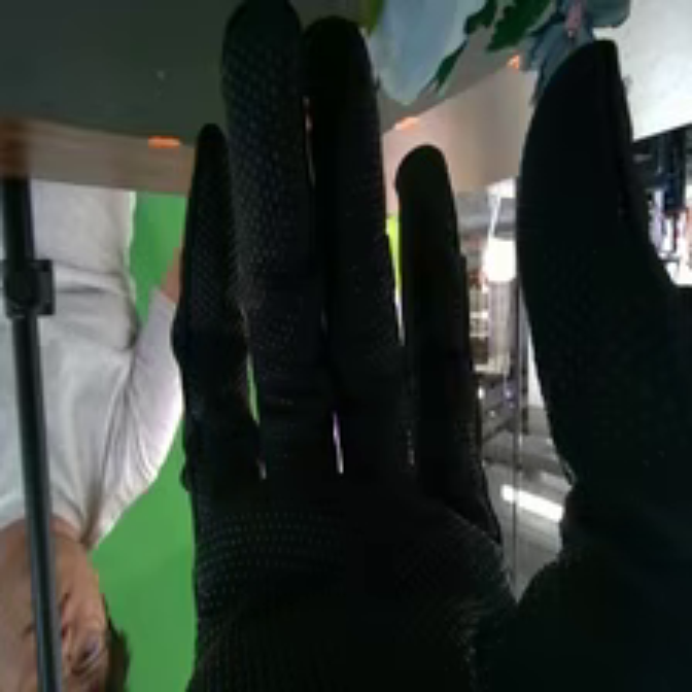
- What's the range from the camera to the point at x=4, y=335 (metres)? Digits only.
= 0.495
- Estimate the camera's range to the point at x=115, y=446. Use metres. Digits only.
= 0.609
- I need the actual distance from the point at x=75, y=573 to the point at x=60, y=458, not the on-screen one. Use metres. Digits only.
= 0.108
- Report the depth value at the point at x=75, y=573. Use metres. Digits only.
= 0.564
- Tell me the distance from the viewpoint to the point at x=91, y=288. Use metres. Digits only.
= 0.601
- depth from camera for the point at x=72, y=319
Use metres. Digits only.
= 0.572
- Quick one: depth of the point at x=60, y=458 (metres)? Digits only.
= 0.560
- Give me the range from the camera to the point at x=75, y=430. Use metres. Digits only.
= 0.578
